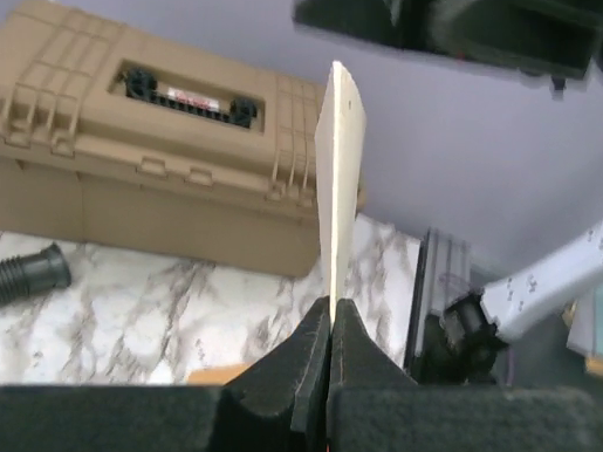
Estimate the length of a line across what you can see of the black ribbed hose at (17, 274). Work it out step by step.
Physical size ≈ 4.7 cm
Endpoints: (12, 258), (25, 298)
Apparent size = √((25 − 12)² + (298 − 258)²) = 42 px
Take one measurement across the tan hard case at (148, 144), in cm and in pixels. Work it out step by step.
Physical size ≈ 27.3 cm
Endpoints: (132, 248), (166, 40)
Apparent size = √((166 − 132)² + (248 − 40)²) = 211 px
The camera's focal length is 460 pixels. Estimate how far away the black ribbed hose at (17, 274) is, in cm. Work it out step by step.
Distance = focal length × physical size ÷ apparent size = 460 × 4.7 ÷ 42 = 51.5 cm
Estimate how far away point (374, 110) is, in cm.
76.4
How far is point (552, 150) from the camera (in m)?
0.76
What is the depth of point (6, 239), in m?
0.56
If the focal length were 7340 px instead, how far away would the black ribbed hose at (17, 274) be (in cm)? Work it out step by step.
Distance = focal length × physical size ÷ apparent size = 7340 × 4.7 ÷ 42 = 821.4 cm
